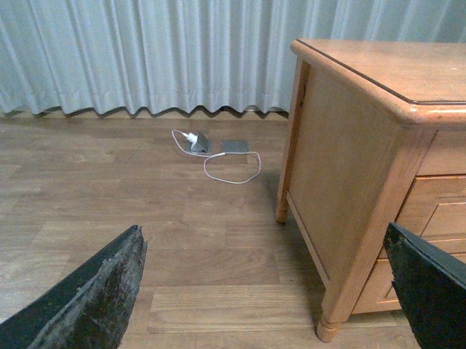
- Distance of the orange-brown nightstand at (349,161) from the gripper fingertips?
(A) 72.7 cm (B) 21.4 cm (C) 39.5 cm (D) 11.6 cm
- (C) 39.5 cm
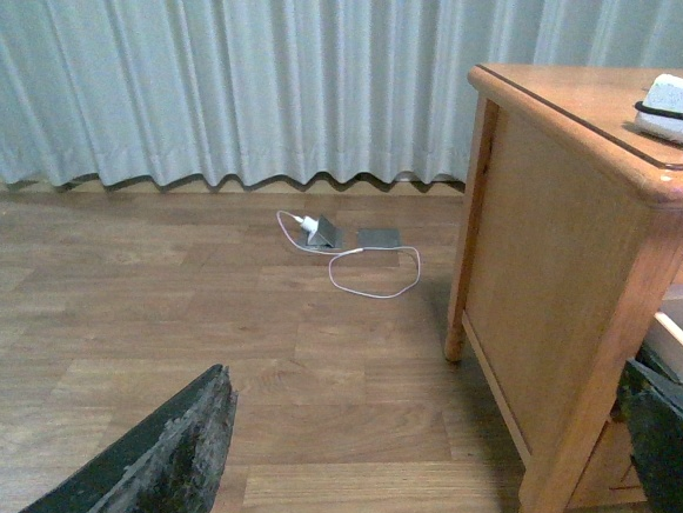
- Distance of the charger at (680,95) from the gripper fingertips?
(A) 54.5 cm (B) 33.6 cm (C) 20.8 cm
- (B) 33.6 cm
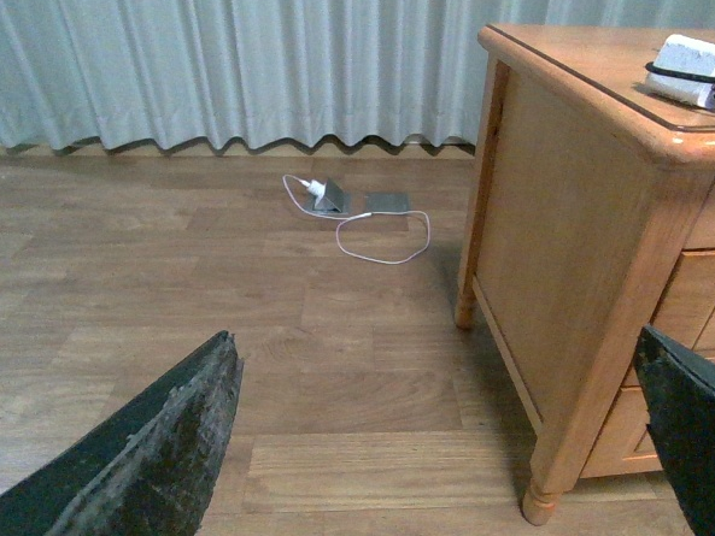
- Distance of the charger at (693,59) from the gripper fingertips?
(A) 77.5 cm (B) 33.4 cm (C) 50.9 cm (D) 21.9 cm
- (B) 33.4 cm
